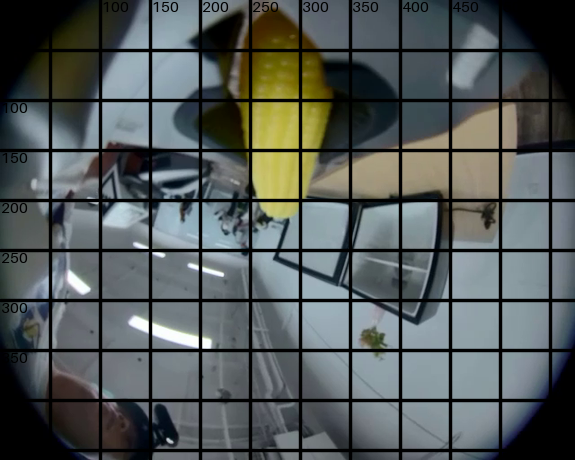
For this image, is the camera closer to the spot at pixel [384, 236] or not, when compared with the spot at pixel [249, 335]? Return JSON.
{"result": true}
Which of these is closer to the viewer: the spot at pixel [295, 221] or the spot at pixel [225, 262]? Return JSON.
{"result": "spot at pixel [295, 221]"}
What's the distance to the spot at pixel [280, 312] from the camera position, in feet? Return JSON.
{"result_ft": 8.8}
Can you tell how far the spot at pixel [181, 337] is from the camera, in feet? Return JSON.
{"result_ft": 4.2}
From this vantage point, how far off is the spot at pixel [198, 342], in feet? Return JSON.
{"result_ft": 4.4}
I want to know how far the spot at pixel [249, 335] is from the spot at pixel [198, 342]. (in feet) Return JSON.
{"result_ft": 3.5}
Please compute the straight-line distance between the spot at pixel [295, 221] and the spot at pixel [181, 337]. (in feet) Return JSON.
{"result_ft": 7.2}
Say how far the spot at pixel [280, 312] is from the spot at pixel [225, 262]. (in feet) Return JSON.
{"result_ft": 10.8}
